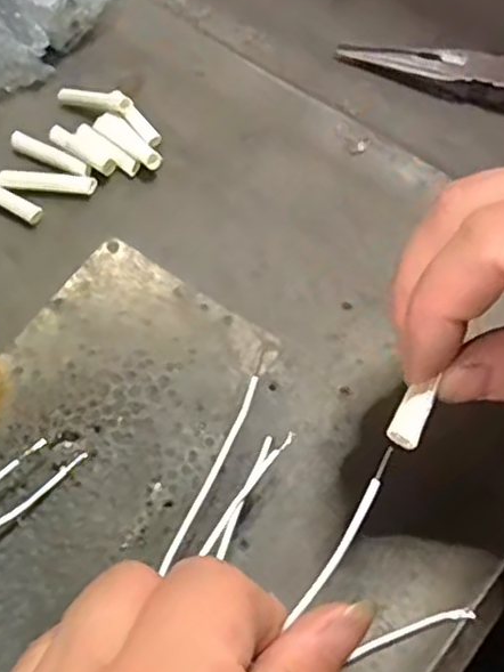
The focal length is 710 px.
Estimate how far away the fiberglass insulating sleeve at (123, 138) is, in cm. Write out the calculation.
Endpoints: (99, 116), (160, 166)
True span ~ 3.6 cm
Span in pixels = sqrt((160 - 99)**2 + (166 - 116)**2) = 79 px
Depth = focal length * true span / span in pixels = 710 * 3.6 / 79 = 32.4 cm
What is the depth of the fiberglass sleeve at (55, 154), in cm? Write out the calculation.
Endpoints: (10, 138), (89, 174)
True span ~ 3.9 cm
Span in pixels = sqrt((89 - 10)**2 + (174 - 138)**2) = 87 px
Depth = focal length * true span / span in pixels = 710 * 3.9 / 87 = 31.8 cm
